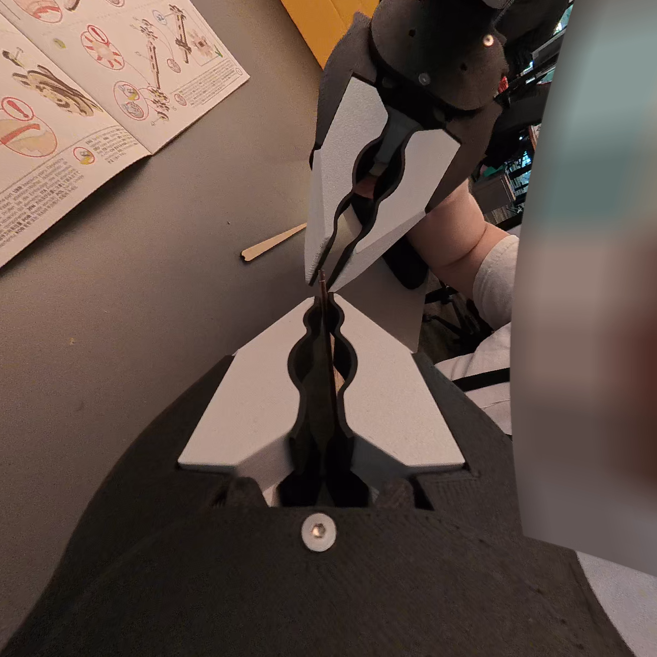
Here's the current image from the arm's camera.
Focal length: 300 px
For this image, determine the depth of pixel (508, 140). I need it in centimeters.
368.0 centimeters
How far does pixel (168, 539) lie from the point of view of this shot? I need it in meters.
0.050 meters
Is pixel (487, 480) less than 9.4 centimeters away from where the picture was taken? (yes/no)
yes
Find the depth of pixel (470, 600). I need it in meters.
0.043 meters
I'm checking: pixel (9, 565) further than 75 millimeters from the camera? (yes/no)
yes
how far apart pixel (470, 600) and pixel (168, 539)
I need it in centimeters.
4.7 centimeters
